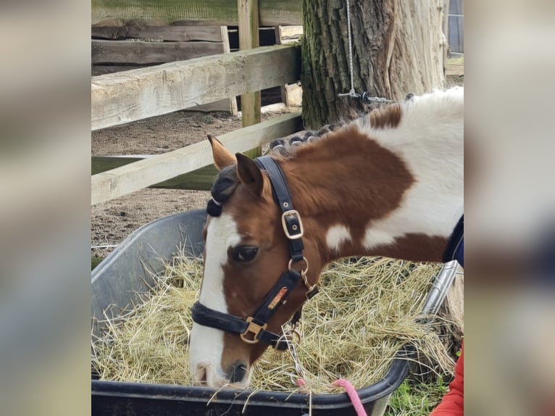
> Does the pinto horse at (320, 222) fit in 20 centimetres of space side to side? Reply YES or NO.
NO
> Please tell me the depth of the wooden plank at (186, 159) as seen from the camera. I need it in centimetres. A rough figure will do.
Roughly 334 centimetres from the viewpoint.
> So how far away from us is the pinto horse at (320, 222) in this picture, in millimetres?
Estimated at 2618 millimetres.
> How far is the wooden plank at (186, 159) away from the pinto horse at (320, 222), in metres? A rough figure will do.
Estimated: 0.87 metres.
